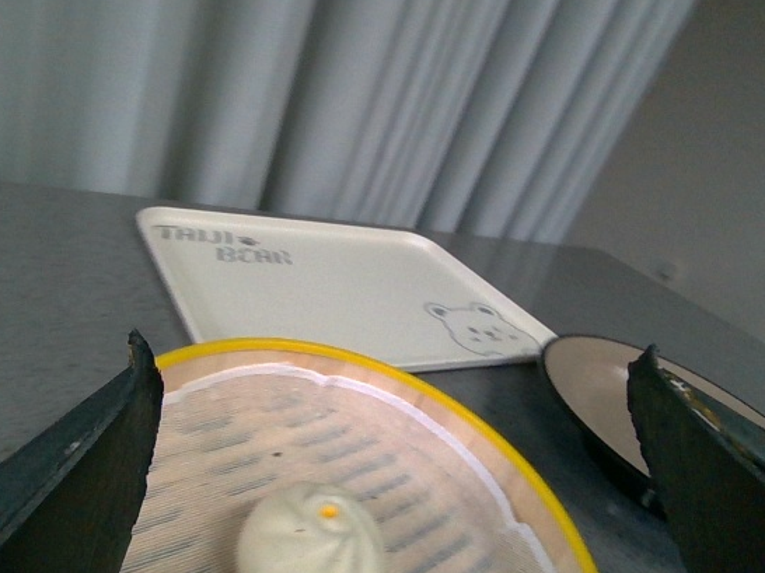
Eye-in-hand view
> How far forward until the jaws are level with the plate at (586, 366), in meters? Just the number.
0.294
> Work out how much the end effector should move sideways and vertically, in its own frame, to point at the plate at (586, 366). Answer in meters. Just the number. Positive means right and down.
0.206, 0.250
